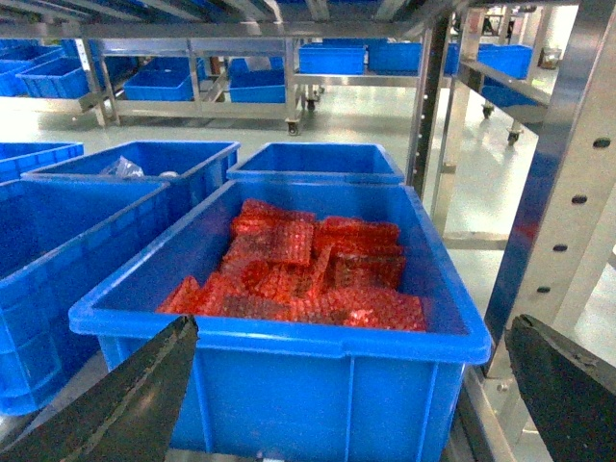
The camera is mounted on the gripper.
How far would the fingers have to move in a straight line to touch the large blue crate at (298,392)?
Approx. 25.0 centimetres.
